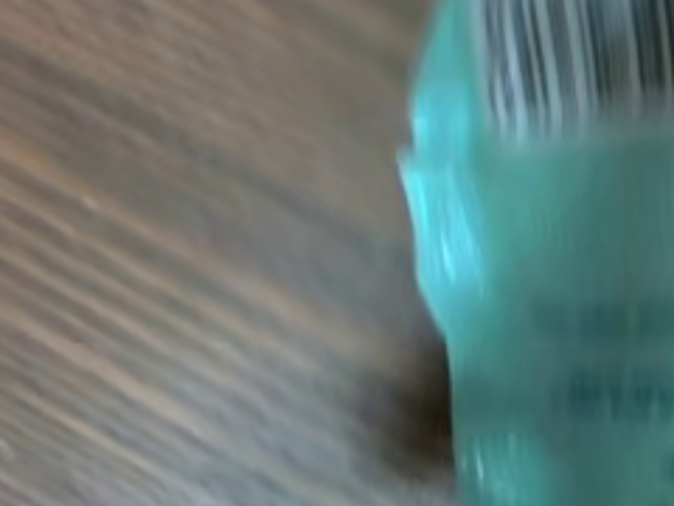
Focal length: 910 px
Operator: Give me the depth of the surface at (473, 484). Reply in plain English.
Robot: The surface at (473, 484) appears at a camera distance of 10.3 centimetres.
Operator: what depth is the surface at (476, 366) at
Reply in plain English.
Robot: The range from the camera to the surface at (476, 366) is 9.5 centimetres.
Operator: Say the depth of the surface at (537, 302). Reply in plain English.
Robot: The estimated depth of the surface at (537, 302) from the camera is 8.8 centimetres.
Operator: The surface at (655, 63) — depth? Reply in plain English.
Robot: From the look of it, the surface at (655, 63) is 7.8 centimetres from the camera.
